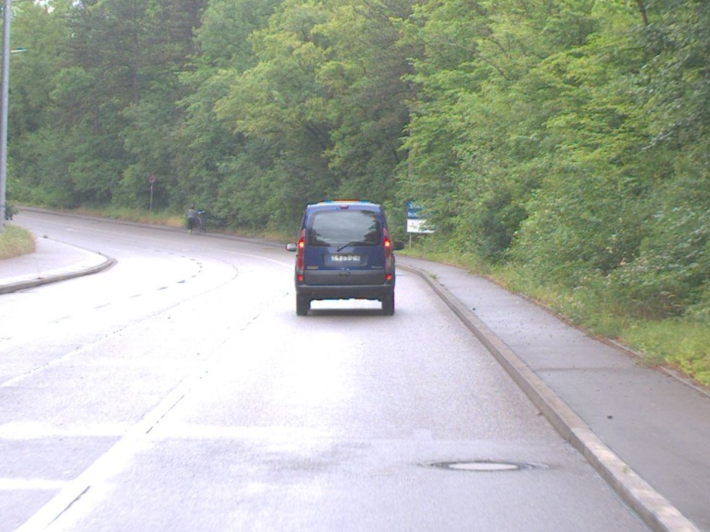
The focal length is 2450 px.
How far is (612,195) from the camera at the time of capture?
43114 millimetres

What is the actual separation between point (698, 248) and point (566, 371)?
29.0ft

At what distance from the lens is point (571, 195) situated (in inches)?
2018

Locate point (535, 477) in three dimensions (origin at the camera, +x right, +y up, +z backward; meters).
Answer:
(1.12, -1.31, -15.27)

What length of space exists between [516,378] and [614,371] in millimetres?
1129

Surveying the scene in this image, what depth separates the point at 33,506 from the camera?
13.7m

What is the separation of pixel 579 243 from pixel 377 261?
740cm

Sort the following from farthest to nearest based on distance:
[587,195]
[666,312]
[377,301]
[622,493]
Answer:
[587,195] → [377,301] → [666,312] → [622,493]

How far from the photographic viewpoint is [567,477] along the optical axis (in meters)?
15.5

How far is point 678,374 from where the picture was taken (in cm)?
2374

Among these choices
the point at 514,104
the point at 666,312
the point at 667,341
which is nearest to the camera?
the point at 667,341

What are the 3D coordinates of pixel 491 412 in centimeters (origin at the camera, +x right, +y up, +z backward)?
(115, -124, -2079)

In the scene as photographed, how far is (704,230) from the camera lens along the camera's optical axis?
33.2 m

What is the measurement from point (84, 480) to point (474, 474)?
8.63ft

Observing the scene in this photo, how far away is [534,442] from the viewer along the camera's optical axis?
60.5 feet

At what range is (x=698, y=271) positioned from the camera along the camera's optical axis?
32.6m

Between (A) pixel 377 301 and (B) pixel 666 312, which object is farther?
(A) pixel 377 301

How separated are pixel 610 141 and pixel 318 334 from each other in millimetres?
16744

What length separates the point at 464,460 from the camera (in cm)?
1649

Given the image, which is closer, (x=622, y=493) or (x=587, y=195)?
(x=622, y=493)

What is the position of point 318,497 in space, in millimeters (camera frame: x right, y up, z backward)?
(-211, -1333, -14217)

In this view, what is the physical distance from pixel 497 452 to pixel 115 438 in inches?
111

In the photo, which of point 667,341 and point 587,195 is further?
point 587,195
